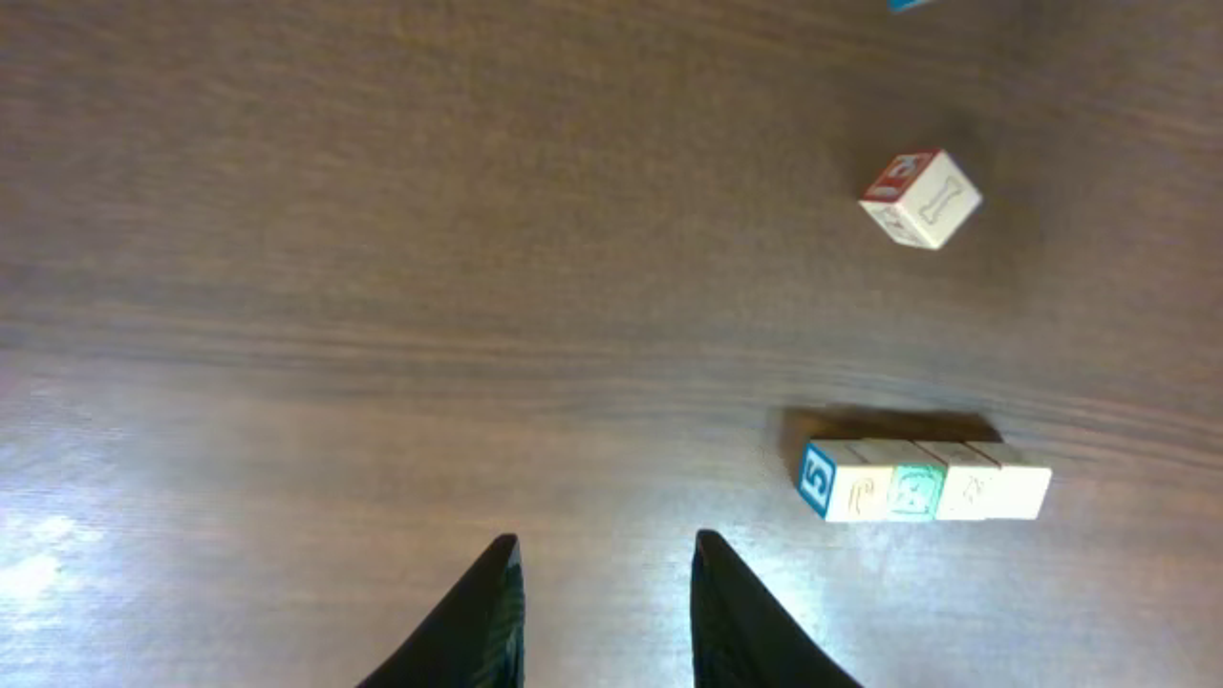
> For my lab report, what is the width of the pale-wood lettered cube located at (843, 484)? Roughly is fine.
4 cm.
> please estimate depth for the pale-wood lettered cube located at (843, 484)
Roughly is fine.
29 cm.
